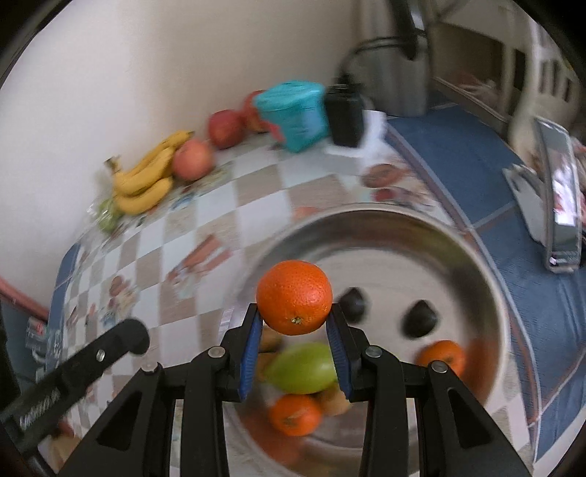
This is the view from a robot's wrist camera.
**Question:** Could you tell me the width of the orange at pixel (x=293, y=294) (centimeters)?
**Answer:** 3.7 centimeters.

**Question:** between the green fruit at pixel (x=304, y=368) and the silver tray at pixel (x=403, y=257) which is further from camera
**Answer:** The silver tray.

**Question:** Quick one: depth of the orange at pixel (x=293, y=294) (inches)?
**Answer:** 3.9 inches.

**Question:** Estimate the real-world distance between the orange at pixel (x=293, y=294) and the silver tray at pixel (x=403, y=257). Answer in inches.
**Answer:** 5.1 inches.

